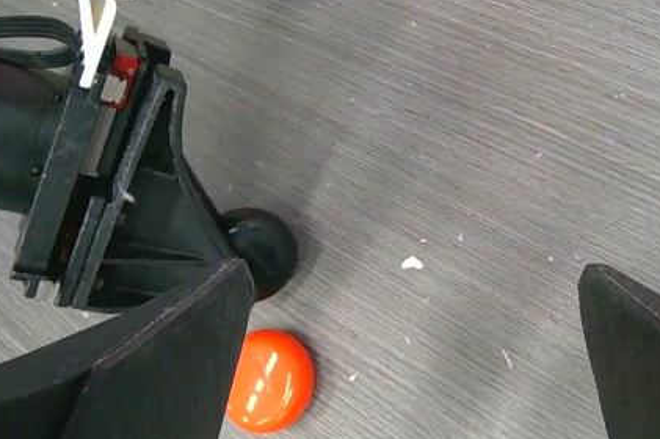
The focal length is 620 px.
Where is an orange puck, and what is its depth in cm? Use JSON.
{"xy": [275, 375], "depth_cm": 29.1}
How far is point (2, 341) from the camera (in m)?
0.364
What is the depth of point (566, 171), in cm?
29.6
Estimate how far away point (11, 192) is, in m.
0.218
